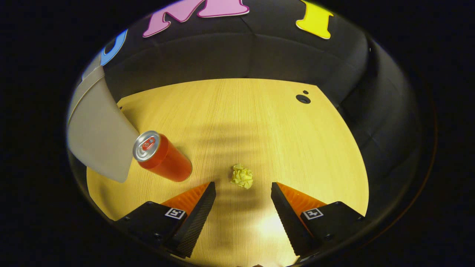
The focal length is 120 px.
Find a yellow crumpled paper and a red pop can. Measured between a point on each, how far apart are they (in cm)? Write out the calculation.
Yellow crumpled paper: pixel (242, 176), depth ≈ 17.7 cm
Red pop can: pixel (163, 157), depth ≈ 12.5 cm
Gap across the image ≈ 10.8 cm
Depth gap = 17.7 - 12.5 = 5.2 cm
Distance = √(gap across the image² + depth gap²) = √(10.8² + 5.2²) = 12.0 cm
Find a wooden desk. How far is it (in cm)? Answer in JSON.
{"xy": [252, 119], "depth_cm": 28.4}
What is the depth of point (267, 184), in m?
0.189
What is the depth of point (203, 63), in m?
0.337
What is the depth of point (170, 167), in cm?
14.1
